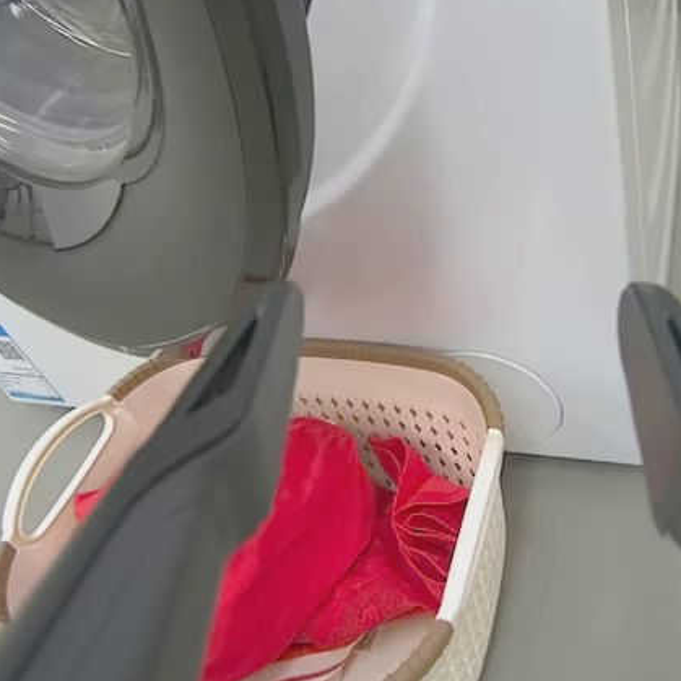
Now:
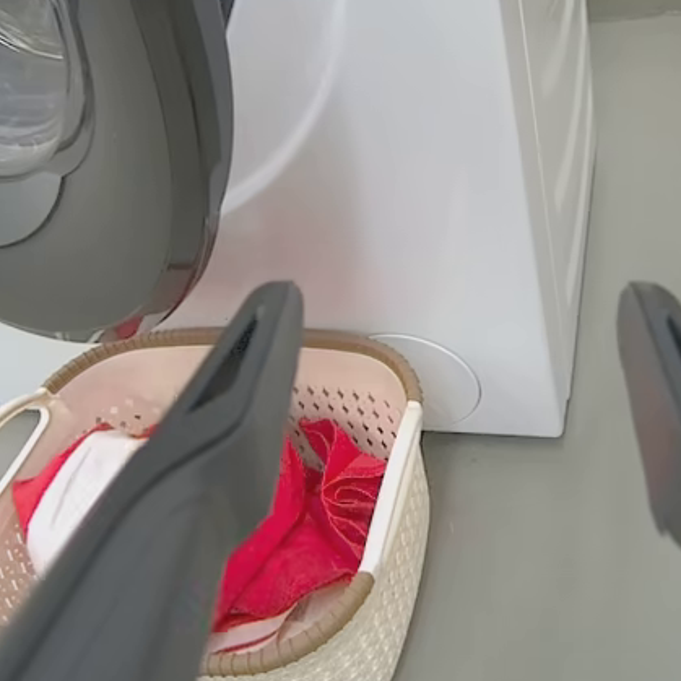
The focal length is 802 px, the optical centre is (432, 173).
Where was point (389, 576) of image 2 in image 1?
[467, 617]
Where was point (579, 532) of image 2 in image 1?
[669, 570]
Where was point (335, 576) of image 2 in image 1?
[406, 610]
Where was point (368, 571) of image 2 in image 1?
[448, 617]
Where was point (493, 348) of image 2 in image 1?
[580, 370]
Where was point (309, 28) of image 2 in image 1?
[392, 25]
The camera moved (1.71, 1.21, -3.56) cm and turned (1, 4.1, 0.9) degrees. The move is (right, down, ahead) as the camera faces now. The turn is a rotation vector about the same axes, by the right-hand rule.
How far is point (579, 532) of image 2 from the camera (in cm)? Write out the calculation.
Match in image 1: (669, 570)
Lens distortion: small
With the camera's turn undone = (669, 570) rotated by (-1, -4.1, -0.9) degrees = (616, 577)
Shift in y = 577 - 532 = 45 px
Pixels from centre = 577 - 173 = 404 px
Depth = (focal length * move down - pixels from centre * move ahead) / shift = (802 * 1.21 - 404 * (-3.56)) / 45 = (970.42 - (-1438.24)) / 45 = 2408.66 / 45 = 53.5 cm
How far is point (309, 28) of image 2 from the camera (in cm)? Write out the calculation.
Match in image 1: (392, 25)
Lens distortion: small
With the camera's turn undone = (392, 25) rotated by (-1, -4.1, -0.9) degrees = (332, 40)
Shift in x = 332 - 309 = 23 px
Pixels from centre = 332 - 432 = -100 px
Depth = (focal length * move right - pixels from centre * move ahead) / shift = (802 * 1.71 - (-100) * (-3.56)) / 23 = (1371.42 - 356) / 23 = 1015.42 / 23 = 44.1 cm
